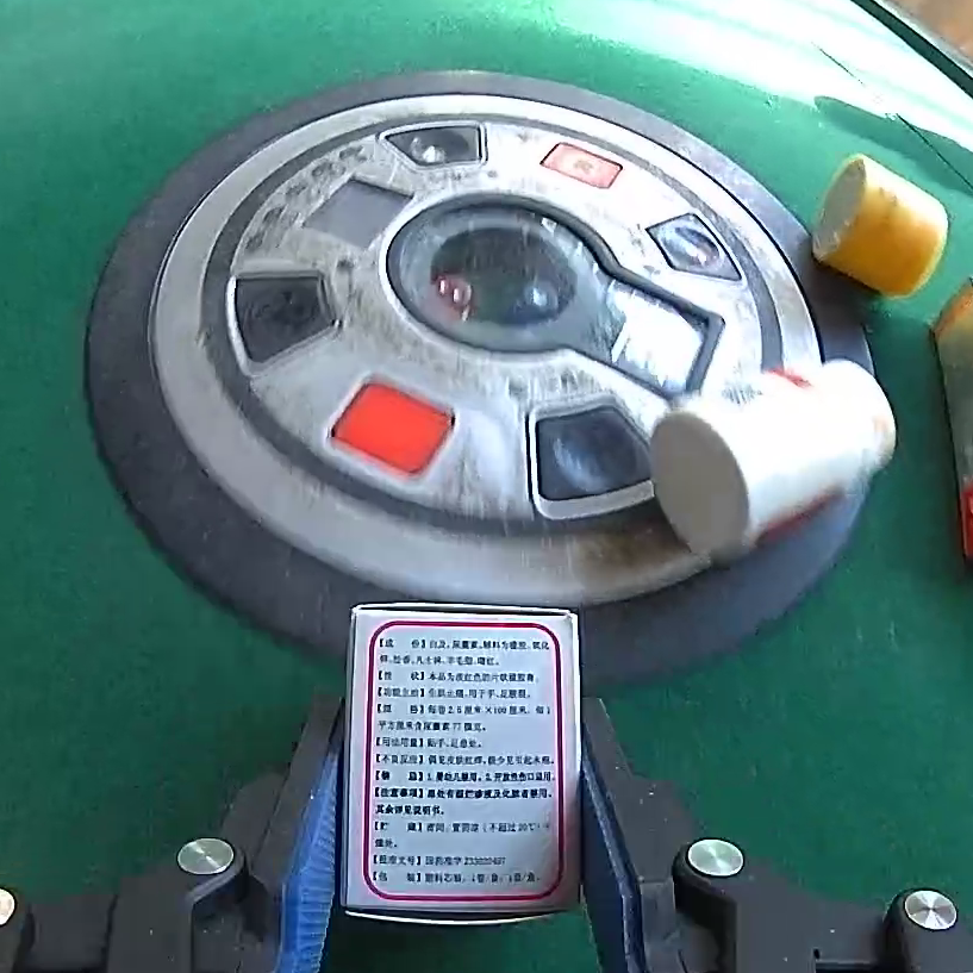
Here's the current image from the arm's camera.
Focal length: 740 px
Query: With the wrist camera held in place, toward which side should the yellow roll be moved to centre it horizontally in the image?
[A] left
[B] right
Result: [A]
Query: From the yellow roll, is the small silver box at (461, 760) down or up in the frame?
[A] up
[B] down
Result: [B]
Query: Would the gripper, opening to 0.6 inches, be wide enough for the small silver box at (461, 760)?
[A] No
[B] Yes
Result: [A]
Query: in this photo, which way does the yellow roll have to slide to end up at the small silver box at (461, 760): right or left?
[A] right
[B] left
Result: [B]
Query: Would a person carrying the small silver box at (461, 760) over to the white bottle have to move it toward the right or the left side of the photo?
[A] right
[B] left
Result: [A]
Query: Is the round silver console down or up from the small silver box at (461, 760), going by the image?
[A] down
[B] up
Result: [B]
